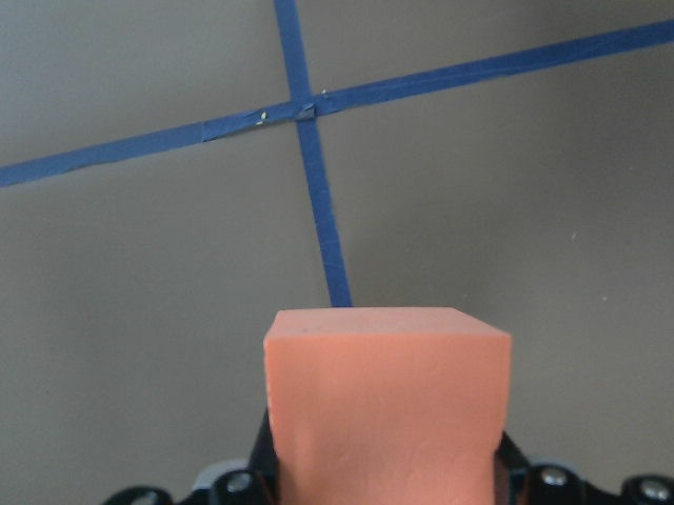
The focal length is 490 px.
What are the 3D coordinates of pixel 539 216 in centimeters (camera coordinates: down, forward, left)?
(-1.8, 22.7, -9.4)

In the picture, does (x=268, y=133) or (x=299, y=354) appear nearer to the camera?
(x=299, y=354)

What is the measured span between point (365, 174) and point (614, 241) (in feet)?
0.391

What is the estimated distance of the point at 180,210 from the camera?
0.237 m

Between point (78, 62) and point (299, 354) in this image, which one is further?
point (78, 62)

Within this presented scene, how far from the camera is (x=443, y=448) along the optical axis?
0.405 ft

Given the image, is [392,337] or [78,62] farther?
[78,62]

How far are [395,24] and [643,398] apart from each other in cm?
21.0

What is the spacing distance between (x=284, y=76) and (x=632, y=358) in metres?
0.210

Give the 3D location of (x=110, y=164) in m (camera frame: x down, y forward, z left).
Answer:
(-0.044, 0.238, 0.111)

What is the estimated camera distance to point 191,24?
9.11 inches

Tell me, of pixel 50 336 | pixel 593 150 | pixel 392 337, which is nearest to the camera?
pixel 392 337

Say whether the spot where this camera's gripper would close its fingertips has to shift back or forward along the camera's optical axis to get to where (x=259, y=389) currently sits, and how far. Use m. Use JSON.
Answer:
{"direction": "forward", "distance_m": 0.080}

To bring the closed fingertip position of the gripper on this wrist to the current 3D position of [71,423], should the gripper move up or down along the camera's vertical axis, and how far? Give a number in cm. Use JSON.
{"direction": "down", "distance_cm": 2.8}

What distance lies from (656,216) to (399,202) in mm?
118

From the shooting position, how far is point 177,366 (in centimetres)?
24.2

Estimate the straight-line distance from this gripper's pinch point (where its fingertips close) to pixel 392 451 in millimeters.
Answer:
42

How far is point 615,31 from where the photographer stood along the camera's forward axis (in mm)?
220

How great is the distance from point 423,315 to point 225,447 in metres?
0.144

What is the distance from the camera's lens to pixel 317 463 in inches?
4.76

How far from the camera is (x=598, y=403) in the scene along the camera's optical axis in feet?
0.758

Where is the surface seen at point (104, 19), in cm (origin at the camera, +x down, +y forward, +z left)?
(-11.3, 23.4, 11.2)

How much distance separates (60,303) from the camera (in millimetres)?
244

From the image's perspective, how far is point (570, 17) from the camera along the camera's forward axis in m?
0.221

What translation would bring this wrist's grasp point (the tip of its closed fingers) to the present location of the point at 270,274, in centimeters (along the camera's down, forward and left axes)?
(-4.8, 7.6, 4.5)

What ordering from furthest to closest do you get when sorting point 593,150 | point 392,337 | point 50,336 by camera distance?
point 50,336 → point 593,150 → point 392,337

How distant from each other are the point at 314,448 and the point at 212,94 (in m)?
0.175
